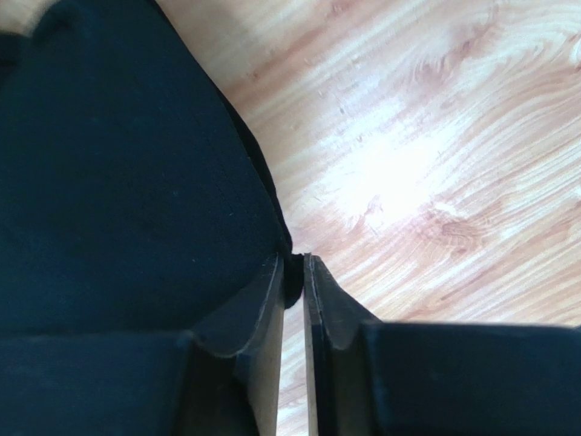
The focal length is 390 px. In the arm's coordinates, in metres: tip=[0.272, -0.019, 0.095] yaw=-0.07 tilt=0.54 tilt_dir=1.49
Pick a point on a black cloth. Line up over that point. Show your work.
Black cloth: at (97, 221)
Spot straight below the gripper: (291, 194)
Error right in the image: about -0.109 m
Error up in the image: about -0.008 m
Image right, in the arm's axes = (cos(yaw), sin(yaw)) = (cos(-0.07), sin(-0.07)) = (0.998, -0.070)
Image up, in the arm's axes = (-sin(yaw), cos(yaw)) = (0.070, 0.998)
Move = error right * image right + error up * image up = -0.109 * (0.998, -0.070) + (-0.008) * (0.070, 0.998) = (-0.109, 0.000) m
New position = tip + move = (0.272, -0.019) + (-0.109, 0.000) = (0.163, -0.019) m
Length of the move = sqrt((-0.109)^2 + 0.000^2) = 0.109 m
Lined up before moving (within 0.02 m)? 0.109 >= 0.02, so no
